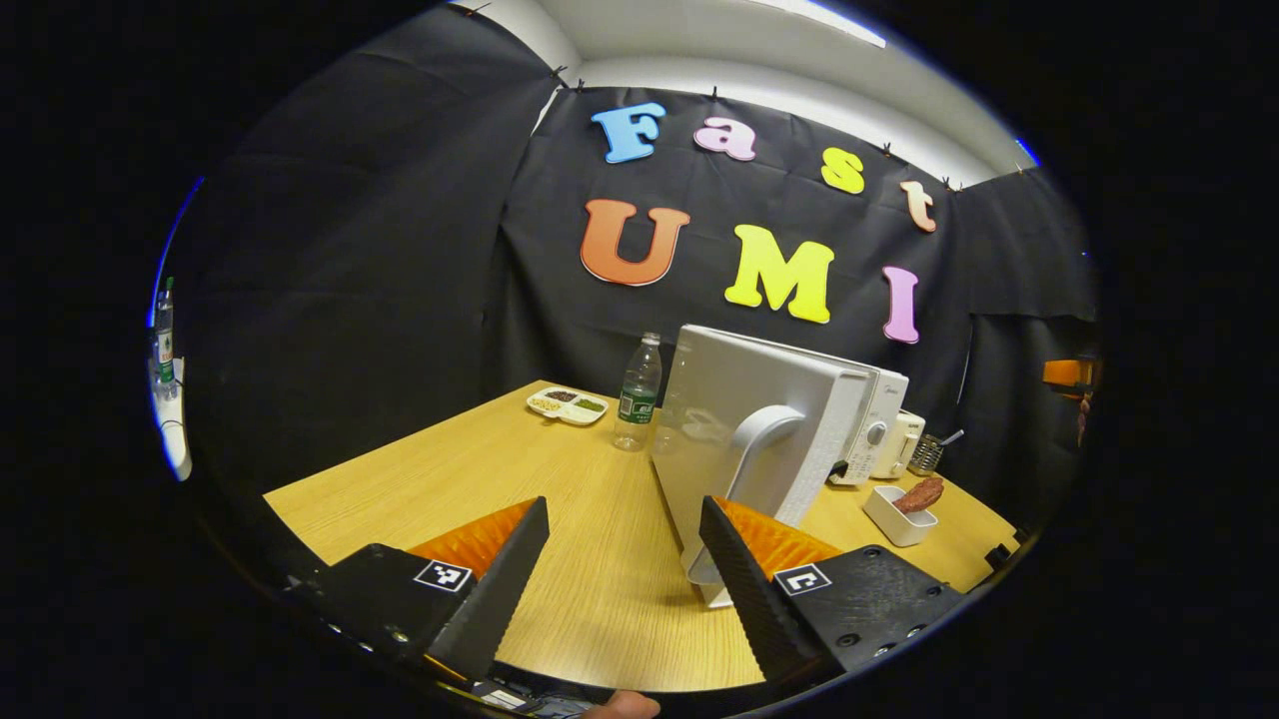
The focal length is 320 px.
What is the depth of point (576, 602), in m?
0.18
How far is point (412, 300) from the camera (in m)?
0.61
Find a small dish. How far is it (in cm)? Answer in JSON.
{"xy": [557, 402], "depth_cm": 62.6}
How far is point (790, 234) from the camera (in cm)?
81.6
